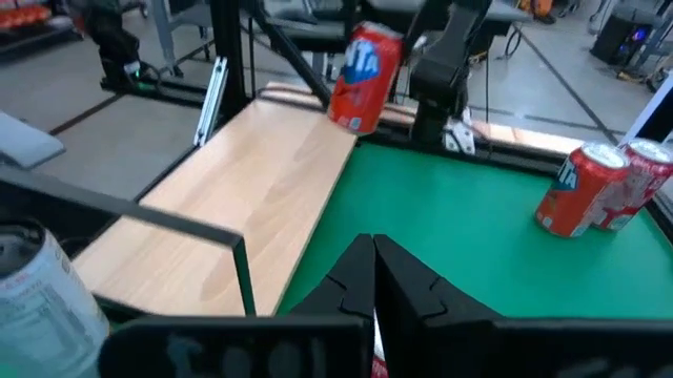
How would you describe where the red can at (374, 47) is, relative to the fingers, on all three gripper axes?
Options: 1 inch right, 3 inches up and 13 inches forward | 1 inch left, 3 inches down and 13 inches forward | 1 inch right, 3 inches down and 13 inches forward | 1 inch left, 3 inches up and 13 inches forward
1 inch right, 3 inches up and 13 inches forward
